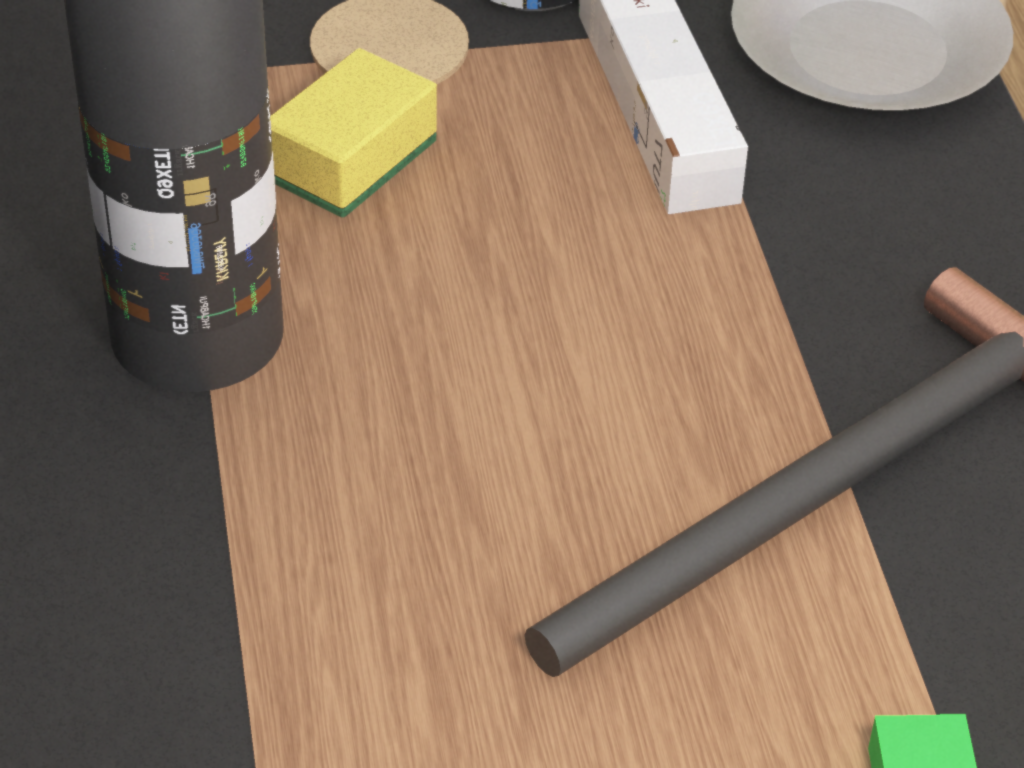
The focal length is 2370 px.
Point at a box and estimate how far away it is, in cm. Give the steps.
Pixel: (669, 101)
Edge pixels: (625, 117), (713, 78)
Size in pixels = sqrt((713 - 625)^2 + (117 - 78)^2) = 96 px
Physical size: about 5.6 cm
Distance = focal length * physical size / size in pixels = 2370 * 5.6 / 96 = 138.2 cm
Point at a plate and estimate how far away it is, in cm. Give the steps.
Pixel: (877, 48)
Edge pixels: (748, 55), (1009, 55)
Size in pixels = 1009 - 748 = 261 px
Physical size: about 15.0 cm
Distance = focal length * physical size / size in pixels = 2370 * 15.0 / 261 = 136.2 cm
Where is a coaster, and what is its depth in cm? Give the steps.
Pixel: (393, 36)
Edge pixels: (312, 31), (468, 45)
Size in pixels = sqrt((468 - 312)^2 + (45 - 31)^2) = 157 px
Physical size: about 9.2 cm
Distance = focal length * physical size / size in pixels = 2370 * 9.2 / 157 = 138.9 cm
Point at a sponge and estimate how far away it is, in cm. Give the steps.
Pixel: (352, 131)
Edge pixels: (313, 83), (391, 177)
Size in pixels = sqrt((391 - 313)^2 + (177 - 83)^2) = 122 px
Physical size: about 6.6 cm
Distance = focal length * physical size / size in pixels = 2370 * 6.6 / 122 = 128.2 cm
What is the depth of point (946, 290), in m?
1.208
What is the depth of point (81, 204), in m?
1.279
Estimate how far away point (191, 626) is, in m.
1.073
